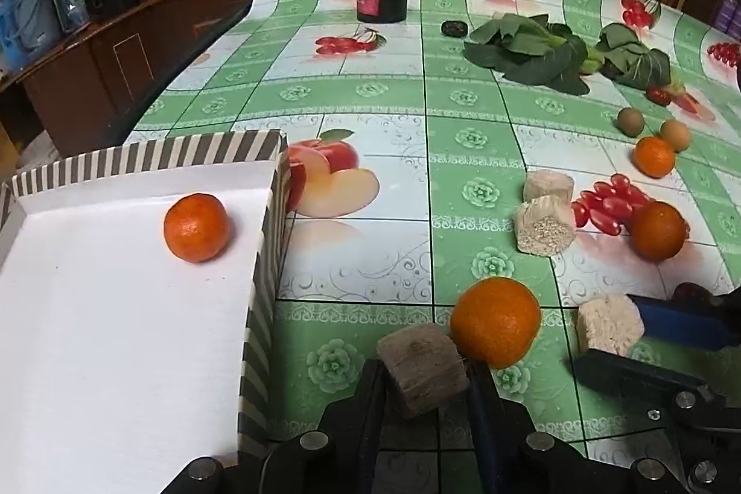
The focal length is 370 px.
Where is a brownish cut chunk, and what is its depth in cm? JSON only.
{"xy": [422, 370], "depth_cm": 10.9}
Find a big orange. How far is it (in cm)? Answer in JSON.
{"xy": [495, 322], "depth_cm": 12.3}
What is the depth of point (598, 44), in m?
0.316
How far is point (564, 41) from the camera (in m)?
0.276
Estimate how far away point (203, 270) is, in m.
0.151
